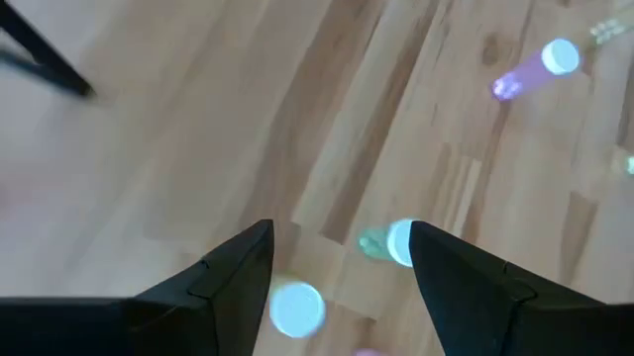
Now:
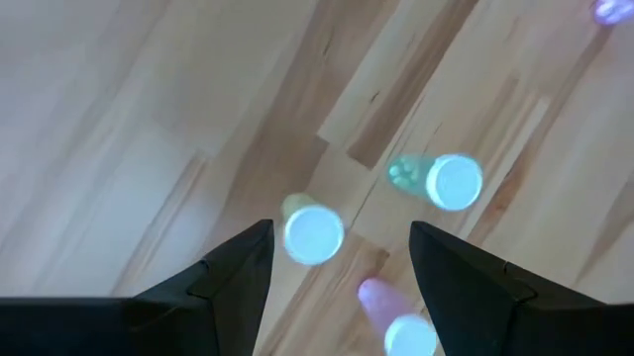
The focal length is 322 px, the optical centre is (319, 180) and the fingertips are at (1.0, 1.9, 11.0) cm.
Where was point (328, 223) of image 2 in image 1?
[308, 296]
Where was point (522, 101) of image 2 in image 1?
[458, 167]
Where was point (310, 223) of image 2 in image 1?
[292, 298]
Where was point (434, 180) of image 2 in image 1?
[393, 243]
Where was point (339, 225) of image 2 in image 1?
[318, 297]
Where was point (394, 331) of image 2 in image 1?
out of view
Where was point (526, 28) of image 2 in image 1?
[445, 110]
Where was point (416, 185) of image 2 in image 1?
[384, 251]
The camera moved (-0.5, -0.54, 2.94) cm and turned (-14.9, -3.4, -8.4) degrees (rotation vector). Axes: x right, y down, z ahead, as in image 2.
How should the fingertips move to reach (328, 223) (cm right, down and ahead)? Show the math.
Match in image 1: (308, 296)
Lens distortion: small
With the camera's turn undone = (308, 296) rotated by (14.9, 3.4, 8.4) degrees = (317, 207)
Shift in y = 207 - 223 = -16 px
Pixels from centre = 207 - 180 = 27 px
Depth = (focal length · move down - pixels from centre · move ahead) / shift = (322 · (-0.54) - 27 · 2.94) / (-16) = (-173.88 - 79.38) / (-16) = -253.26 / (-16) = 15.8 cm
Right of the camera = (x - centre x) · depth / focal length = (328 - 319) · 15.8 / 322 = 0.4 cm
Down from the camera = (y - centre y) · depth / focal length = (223 - 180) · 15.8 / 322 = 2.1 cm
Offset = (right, down, depth) - fingertips = (0.4, 2.1, 15.8) - (1.0, 1.9, 11.0) = (-0.6, 0.2, 4.8) cm
Would the fingertips close on that exact spot? no
